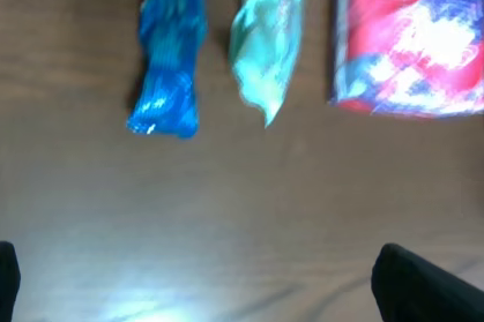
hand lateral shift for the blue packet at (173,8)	left by 1.6 cm
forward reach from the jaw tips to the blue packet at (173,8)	24.2 cm
